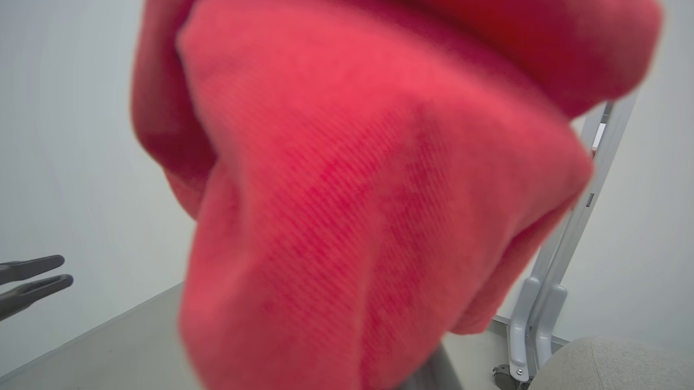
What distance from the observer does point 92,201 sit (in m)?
0.564

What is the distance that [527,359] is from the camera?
0.681 metres

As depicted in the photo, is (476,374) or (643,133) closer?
(643,133)

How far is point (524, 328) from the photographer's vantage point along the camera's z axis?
2.461 ft

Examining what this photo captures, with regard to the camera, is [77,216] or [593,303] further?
[593,303]

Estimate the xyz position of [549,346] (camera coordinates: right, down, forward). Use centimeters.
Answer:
(54.1, 40.6, 70.5)

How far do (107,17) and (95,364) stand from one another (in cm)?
78.9

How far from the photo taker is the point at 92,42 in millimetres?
515

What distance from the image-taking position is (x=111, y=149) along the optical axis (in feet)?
1.890

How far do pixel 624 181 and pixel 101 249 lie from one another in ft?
3.991

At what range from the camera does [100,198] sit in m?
0.575

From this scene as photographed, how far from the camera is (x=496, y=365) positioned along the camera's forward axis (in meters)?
0.722

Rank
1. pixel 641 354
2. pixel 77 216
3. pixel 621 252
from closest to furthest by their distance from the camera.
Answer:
pixel 641 354 < pixel 77 216 < pixel 621 252

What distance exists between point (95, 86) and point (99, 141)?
113 millimetres

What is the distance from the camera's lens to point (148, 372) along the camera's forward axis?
0.614m

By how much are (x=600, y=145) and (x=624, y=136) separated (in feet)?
0.159

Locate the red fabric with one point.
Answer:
(369, 217)

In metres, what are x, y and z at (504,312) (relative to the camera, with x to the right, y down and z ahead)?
(0.461, 0.343, 0.784)
